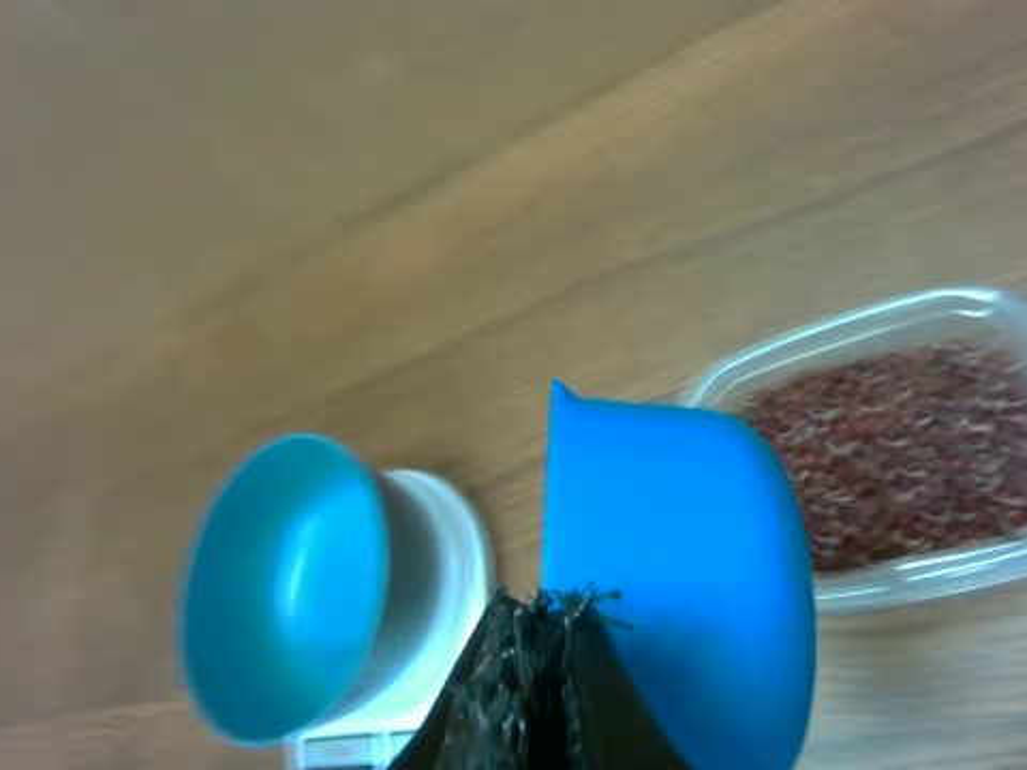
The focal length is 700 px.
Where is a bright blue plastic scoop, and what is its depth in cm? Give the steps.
Position in the image: (672, 510)
Endpoints: (544, 576), (809, 576)
Span in pixels = 809 - 544 = 265 px
True span ≈ 4.1 cm
Depth = focal length · true span / span in pixels = 700 · 4.1 / 265 = 10.8 cm
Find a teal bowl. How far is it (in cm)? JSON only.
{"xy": [287, 578], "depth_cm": 45.8}
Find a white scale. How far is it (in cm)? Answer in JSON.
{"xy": [362, 738], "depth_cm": 41.9}
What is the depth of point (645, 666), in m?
0.098
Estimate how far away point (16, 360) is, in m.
0.756
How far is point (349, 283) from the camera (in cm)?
60.0
